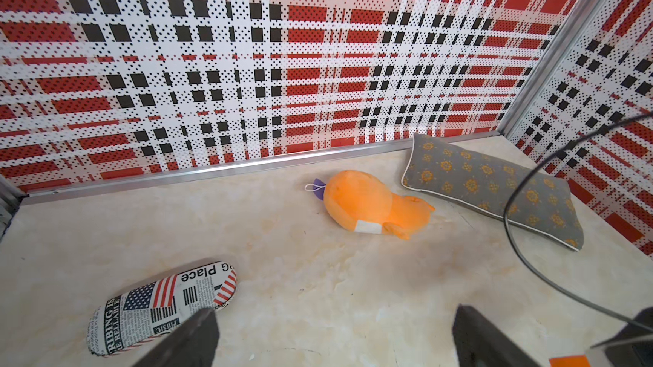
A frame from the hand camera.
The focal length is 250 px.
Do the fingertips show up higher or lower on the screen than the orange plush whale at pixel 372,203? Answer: Lower
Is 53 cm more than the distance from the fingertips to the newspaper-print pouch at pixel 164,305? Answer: Yes
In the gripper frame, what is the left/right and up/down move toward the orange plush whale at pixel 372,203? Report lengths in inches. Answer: 2.5 to the right, 5.4 down
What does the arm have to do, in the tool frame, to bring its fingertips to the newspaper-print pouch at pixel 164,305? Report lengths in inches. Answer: 8.3 to the left, 7.4 down, 6.0 forward
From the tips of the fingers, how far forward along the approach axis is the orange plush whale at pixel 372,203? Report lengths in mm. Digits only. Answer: 289
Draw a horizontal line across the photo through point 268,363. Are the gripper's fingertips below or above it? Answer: Above
